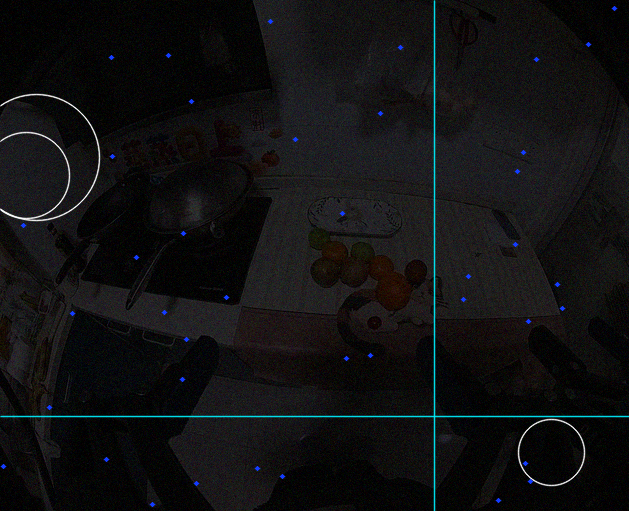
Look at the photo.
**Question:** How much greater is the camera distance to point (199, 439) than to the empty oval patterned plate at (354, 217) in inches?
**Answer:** 7.9 inches

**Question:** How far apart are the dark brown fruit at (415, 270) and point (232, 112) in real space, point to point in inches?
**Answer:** 27.2 inches

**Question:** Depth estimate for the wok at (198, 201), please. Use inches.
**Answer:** 19.6 inches

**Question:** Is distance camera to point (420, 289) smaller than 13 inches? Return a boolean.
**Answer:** false

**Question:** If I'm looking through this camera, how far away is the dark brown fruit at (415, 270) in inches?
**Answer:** 21.3 inches

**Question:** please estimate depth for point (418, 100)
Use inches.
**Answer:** 17.3 inches

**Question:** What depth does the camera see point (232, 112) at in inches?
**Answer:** 23.5 inches

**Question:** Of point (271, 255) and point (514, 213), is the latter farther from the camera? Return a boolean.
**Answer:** true

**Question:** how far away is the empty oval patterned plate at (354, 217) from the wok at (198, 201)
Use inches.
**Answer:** 17.3 inches

